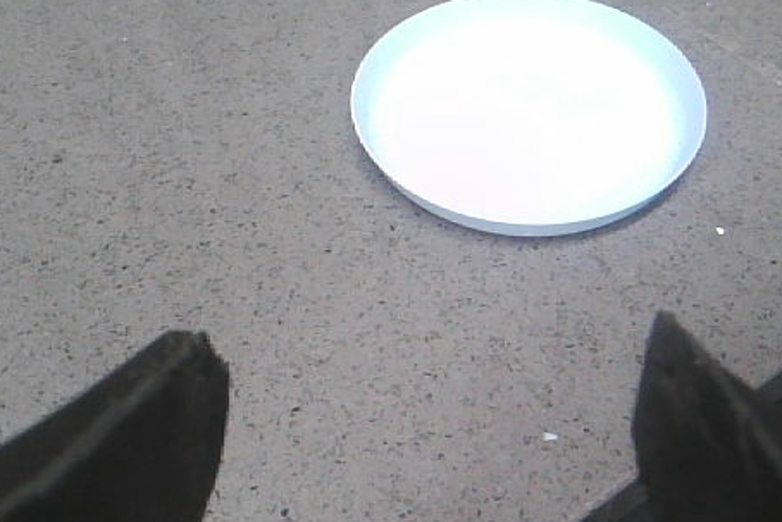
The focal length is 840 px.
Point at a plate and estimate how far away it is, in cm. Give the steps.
Pixel: (527, 114)
Edges: (352, 113), (705, 113)
Apparent span = 705 - 352 = 353 px
Physical span ≈ 17.9 cm
Depth = focal length * physical span / apparent span = 840 * 17.9 / 353 = 42.6 cm
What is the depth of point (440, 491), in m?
0.313
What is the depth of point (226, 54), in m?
0.499
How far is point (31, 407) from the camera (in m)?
0.343
